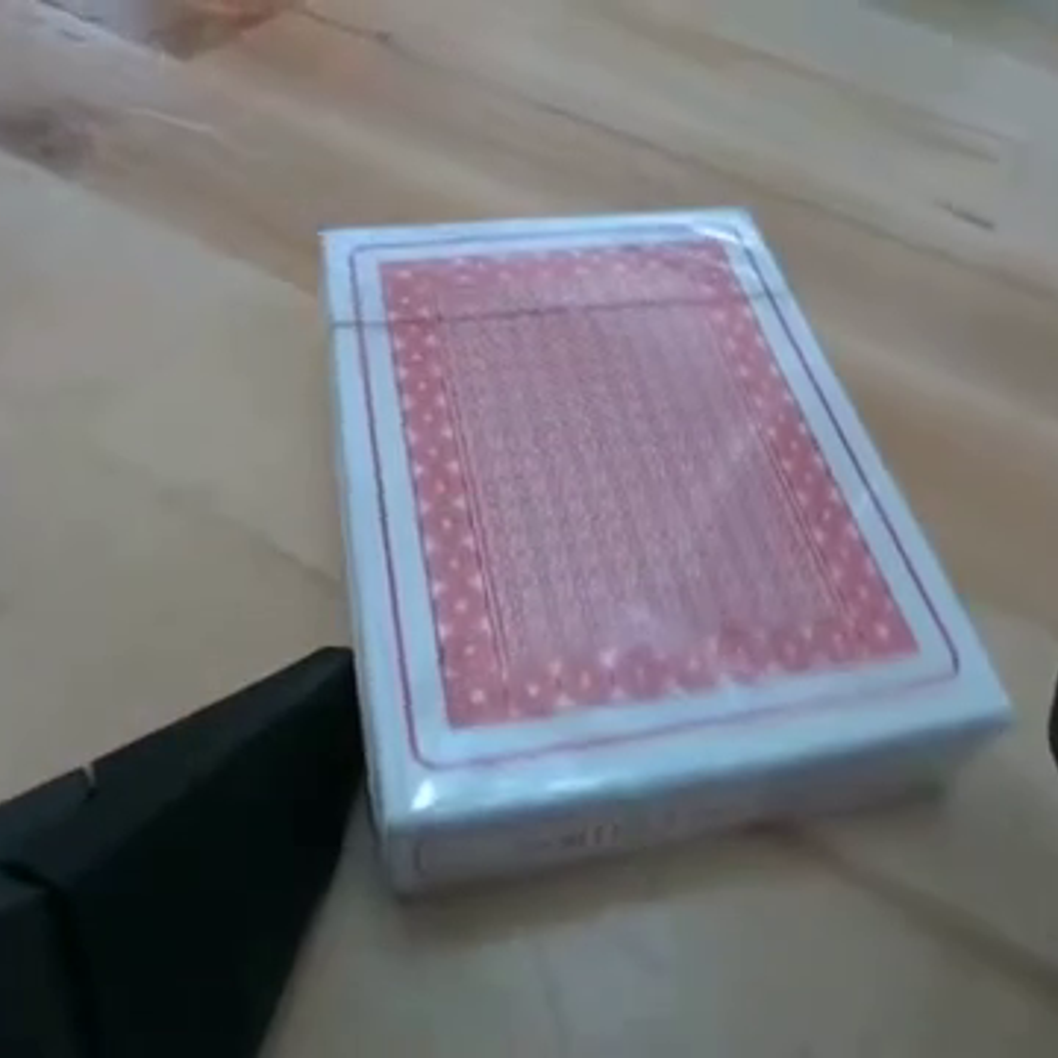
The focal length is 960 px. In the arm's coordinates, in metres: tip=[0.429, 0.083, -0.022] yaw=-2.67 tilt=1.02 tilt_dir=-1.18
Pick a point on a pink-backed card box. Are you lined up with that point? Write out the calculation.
Pink-backed card box: at (671, 650)
Going straight down, the gripper lands at: (720, 699)
Offset right in the image ≈ -0.009 m
Offset up in the image ≈ -0.008 m, after correcting for the viewing angle (in raw pixels, the point is above the landing spot)
Image right, in the arm's axes = (cos(yaw), sin(yaw)) = (cos(-2.67), sin(-2.67)) = (-0.891, -0.454)
Image up, in the arm's axes = (-sin(yaw), cos(yaw)) = (0.454, -0.891)
Move = offset right × image right + offset up × image up = -0.009 × (-0.891, -0.454) + (-0.008) × (0.454, -0.891) = (0.004, 0.011) m
New position = tip + move = (0.429, 0.083) + (0.004, 0.011) = (0.433, 0.094) m
Length of the move = √(0.004² + 0.011²) = 0.012 m
Lined up (within 0.02 m)? 0.012 < 0.02, so yes
